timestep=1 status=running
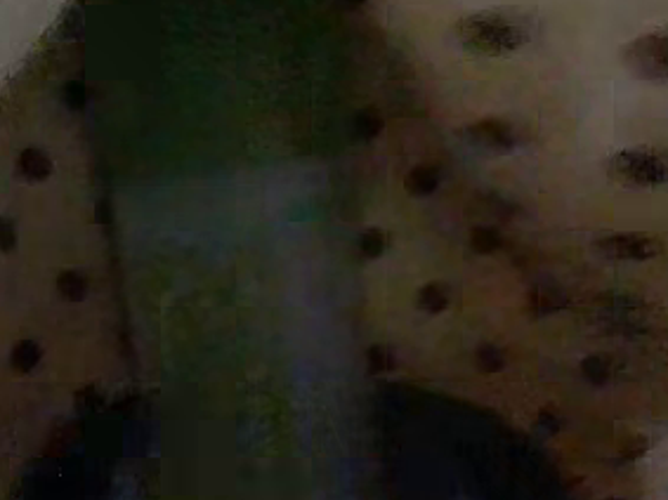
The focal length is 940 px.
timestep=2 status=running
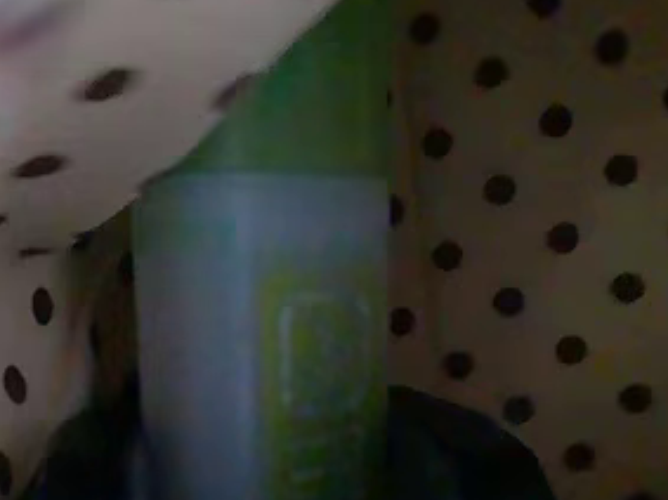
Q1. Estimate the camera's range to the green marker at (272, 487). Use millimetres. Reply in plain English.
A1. 82 millimetres.

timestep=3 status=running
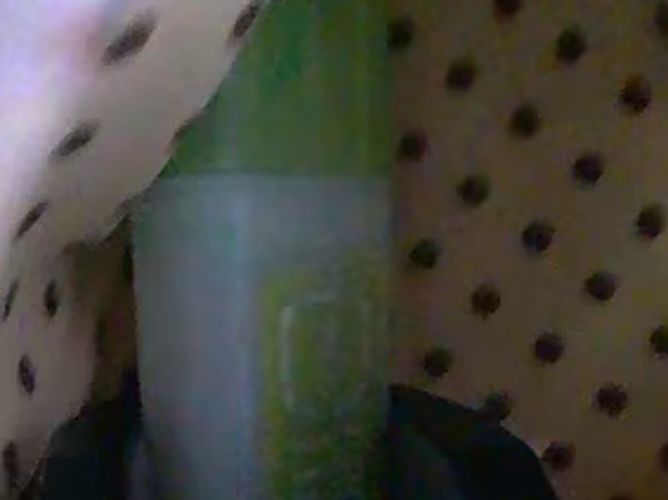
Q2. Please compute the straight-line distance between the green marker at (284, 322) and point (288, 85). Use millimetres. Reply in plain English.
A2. Straight line: 20 millimetres.

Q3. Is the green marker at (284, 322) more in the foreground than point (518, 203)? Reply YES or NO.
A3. YES.

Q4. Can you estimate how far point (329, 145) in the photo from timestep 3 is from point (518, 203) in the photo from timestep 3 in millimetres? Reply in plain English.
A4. Roughly 37 millimetres.

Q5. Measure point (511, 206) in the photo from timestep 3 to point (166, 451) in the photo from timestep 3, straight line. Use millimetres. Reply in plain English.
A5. Estimated: 53 millimetres.

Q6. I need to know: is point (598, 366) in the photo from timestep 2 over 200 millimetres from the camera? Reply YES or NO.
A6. NO.

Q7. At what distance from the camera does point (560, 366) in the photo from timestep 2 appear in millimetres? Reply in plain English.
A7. The depth is 108 millimetres.

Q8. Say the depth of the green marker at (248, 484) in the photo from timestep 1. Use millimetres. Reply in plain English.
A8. Roughly 87 millimetres from the viewpoint.

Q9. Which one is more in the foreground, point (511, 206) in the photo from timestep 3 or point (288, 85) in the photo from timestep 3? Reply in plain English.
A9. That's point (288, 85) in the photo from timestep 3.

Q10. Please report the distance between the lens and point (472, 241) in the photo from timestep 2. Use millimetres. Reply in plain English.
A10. 112 millimetres from the camera.

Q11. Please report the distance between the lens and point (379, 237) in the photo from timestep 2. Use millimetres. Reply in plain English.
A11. That's 90 millimetres.

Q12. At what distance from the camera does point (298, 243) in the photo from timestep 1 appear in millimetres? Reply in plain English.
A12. Roughly 84 millimetres.

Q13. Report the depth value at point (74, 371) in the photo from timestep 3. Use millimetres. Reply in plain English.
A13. 98 millimetres or so.

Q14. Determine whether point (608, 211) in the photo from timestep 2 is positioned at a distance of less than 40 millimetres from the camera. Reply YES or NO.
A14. NO.

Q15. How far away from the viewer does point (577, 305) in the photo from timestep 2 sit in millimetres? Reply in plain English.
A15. It's about 108 millimetres away.

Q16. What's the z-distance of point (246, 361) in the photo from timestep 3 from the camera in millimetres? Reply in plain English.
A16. About 81 millimetres from the camera.

